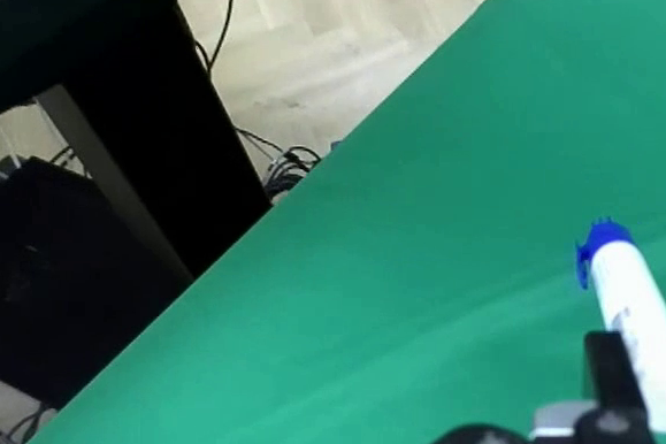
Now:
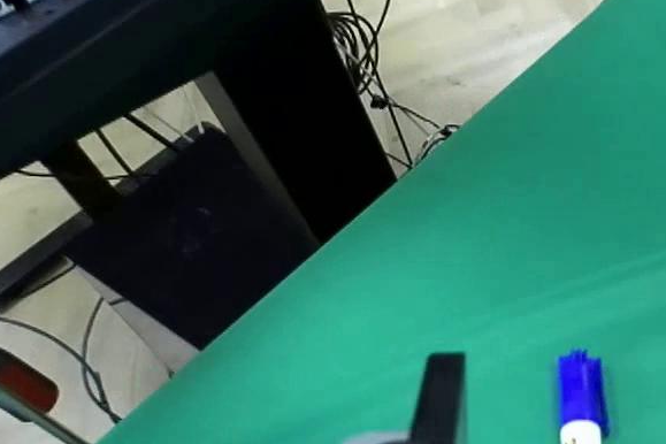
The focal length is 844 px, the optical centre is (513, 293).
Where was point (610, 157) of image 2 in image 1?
[509, 160]
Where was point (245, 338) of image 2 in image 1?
[128, 377]
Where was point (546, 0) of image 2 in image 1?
[381, 20]
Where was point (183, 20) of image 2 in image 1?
[34, 23]
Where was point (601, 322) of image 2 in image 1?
[524, 326]
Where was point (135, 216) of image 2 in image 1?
out of view
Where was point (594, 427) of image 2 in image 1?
hidden
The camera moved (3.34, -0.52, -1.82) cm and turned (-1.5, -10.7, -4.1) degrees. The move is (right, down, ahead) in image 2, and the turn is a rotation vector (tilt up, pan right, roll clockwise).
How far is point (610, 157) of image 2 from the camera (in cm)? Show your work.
In image 1: (509, 160)
Lens distortion: small
With the camera's turn undone = (509, 160) rotated by (1.5, 10.7, 4.1) degrees = (679, 140)
Disparity in x = 679 − 610 = 69 px
Pixels from centre = 679 − 513 = 166 px
Depth = (focal length × move right − pixels from centre × move ahead) / disparity = (844 × 3.34 − 166 × (-1.82)) / 69 = (2818.96 − (-302.12)) / 69 = 3121.08 / 69 = 45.2 cm
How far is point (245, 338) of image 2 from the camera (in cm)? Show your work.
In image 1: (128, 377)
Lens distortion: small
With the camera's turn undone = (128, 377) rotated by (1.5, 10.7, 4.1) degrees = (302, 330)
Disparity in x = 302 − 245 = 57 px
Pixels from centre = 302 − 513 = -211 px
Depth = (focal length × move right − pixels from centre × move ahead) / disparity = (844 × 3.34 − (-211) × (-1.82)) / 57 = (2818.96 − 384.02) / 57 = 2434.94 / 57 = 42.7 cm
